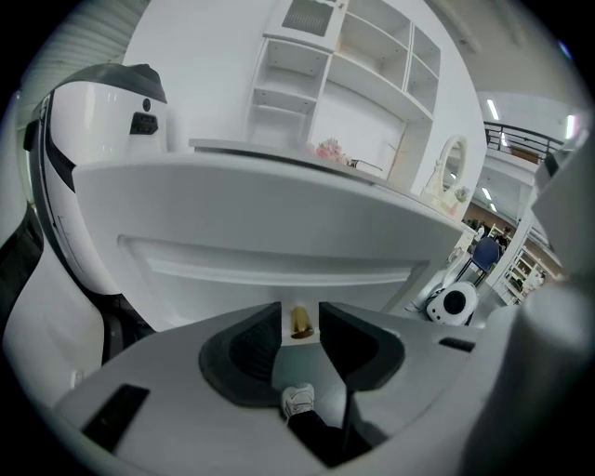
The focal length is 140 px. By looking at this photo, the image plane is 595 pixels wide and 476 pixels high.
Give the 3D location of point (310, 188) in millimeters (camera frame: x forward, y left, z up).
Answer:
(79, -6, 28)

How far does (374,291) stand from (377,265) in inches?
1.30

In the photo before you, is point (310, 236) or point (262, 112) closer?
point (310, 236)

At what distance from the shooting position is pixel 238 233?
0.09m

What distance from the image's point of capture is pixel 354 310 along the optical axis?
0.08 m

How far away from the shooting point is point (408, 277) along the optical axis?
0.13 metres

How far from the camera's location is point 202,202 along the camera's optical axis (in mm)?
71

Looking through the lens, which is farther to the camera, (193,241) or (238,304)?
(238,304)

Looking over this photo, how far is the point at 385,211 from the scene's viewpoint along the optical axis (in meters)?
0.10

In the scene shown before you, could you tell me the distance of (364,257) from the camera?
4.29 inches

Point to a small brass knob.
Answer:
(301, 322)

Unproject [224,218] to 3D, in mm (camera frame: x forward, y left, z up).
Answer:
(79, 46, 11)

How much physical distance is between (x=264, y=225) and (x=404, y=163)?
3.486 feet

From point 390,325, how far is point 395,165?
1064 mm

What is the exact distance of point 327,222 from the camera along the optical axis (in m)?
0.09

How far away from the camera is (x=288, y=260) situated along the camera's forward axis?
0.10m

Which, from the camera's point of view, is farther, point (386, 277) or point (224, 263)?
point (386, 277)
